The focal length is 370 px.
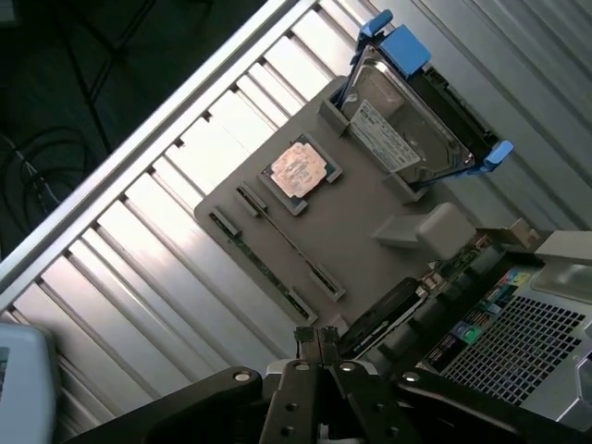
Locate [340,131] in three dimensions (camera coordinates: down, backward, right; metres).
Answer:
(-0.091, -0.351, 0.044)

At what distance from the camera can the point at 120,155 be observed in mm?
369

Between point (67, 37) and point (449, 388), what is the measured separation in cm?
145.9

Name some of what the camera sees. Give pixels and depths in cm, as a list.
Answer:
- gray holder (370,198): 36.4 cm
- slatted metal table (140,278): 37.0 cm
- hard drive (402,139): 26.9 cm
- square silver processor (301,170): 35.0 cm

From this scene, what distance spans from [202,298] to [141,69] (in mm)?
1038

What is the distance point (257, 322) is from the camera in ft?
1.214

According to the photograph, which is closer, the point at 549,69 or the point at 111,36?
the point at 549,69

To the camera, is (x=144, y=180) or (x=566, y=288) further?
(x=144, y=180)

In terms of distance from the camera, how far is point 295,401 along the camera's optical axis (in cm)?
8.6

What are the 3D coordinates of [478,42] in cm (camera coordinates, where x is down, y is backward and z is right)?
(-19.2, -37.5, 19.1)

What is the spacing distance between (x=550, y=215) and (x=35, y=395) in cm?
53.5

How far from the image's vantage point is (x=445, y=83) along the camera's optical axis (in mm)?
220

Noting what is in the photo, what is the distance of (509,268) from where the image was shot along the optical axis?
1.170ft

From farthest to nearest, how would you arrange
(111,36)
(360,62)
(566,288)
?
1. (111,36)
2. (566,288)
3. (360,62)

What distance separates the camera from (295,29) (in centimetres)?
37.2

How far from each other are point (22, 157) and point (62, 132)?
0.154 m

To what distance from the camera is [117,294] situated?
0.369m

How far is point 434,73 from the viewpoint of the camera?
0.220 meters
